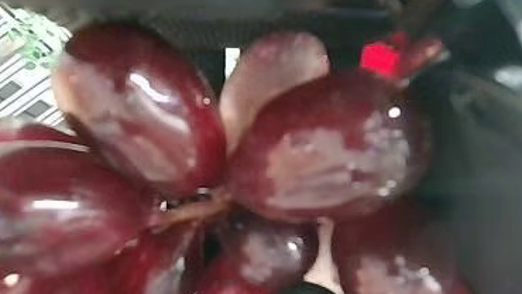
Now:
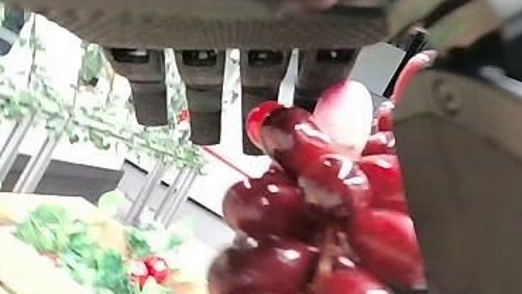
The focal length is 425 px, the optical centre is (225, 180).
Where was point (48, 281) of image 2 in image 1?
hidden
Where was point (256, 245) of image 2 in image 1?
moved
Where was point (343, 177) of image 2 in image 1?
moved
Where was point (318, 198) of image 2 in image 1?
moved
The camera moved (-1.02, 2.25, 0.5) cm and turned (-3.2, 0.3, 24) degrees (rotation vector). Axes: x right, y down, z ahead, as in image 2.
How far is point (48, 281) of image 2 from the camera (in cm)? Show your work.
Match in image 1: hidden, so can't triangulate
Depth ≈ 60.7 cm
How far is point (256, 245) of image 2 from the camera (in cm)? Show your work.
Match in image 1: it moved, so can't triangulate
Depth ≈ 13.5 cm
